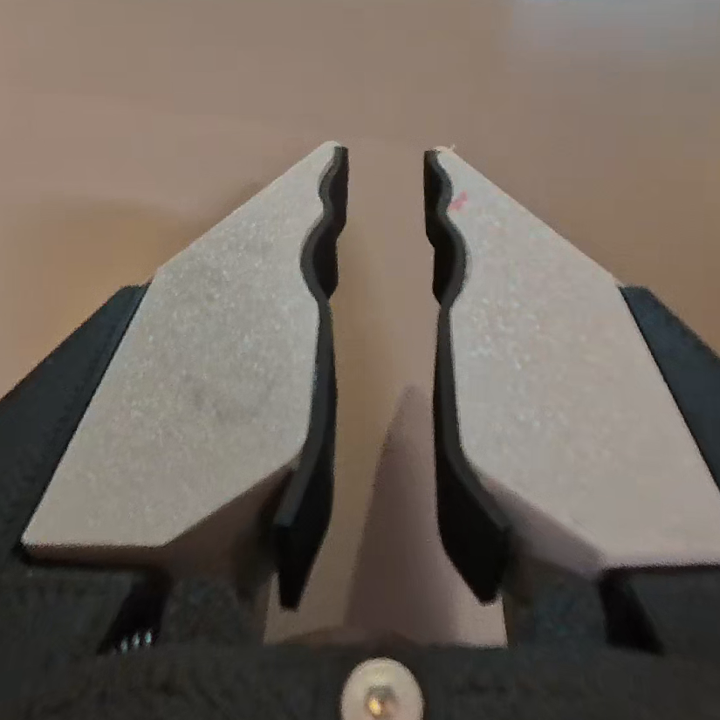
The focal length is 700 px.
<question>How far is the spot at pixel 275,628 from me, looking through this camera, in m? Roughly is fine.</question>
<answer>0.18 metres</answer>
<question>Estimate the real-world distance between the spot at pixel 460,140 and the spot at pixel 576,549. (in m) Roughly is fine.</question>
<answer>0.20 metres</answer>
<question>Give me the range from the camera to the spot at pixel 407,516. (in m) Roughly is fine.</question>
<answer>0.19 metres</answer>
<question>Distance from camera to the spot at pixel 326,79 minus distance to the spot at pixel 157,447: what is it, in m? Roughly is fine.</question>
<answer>0.17 metres</answer>
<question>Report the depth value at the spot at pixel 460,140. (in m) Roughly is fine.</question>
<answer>0.24 metres</answer>
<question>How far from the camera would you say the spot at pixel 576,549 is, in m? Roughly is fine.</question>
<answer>0.07 metres</answer>
